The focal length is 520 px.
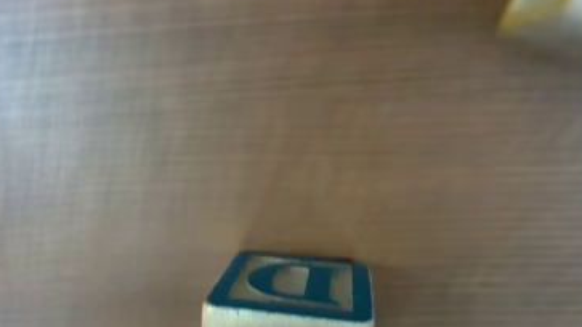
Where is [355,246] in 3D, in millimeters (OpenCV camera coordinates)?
(14, 18, 116)

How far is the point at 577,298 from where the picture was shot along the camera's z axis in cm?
11.5

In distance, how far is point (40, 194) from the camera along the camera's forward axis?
0.117m

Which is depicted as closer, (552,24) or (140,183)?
(552,24)

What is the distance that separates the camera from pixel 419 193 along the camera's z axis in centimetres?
11.3

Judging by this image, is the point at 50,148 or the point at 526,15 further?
the point at 50,148

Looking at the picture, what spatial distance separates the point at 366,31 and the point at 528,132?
40 millimetres

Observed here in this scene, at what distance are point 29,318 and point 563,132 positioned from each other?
0.420 feet

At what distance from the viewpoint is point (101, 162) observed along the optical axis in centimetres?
11.5

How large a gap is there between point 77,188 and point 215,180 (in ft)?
0.103

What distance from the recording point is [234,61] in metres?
0.111

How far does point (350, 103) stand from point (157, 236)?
5.2cm

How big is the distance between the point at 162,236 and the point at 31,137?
0.120ft

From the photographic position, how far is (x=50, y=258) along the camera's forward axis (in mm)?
119

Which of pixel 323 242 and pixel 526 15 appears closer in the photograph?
pixel 526 15

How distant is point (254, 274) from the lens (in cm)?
10.4

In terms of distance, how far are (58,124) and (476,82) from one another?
0.090 metres

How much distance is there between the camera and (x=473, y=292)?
0.116m

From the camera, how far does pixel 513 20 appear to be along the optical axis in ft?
0.327

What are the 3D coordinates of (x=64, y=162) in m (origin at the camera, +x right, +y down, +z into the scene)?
(-0.050, 0.000, 0.115)

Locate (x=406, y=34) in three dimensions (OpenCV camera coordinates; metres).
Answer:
(0.024, -0.026, 0.108)
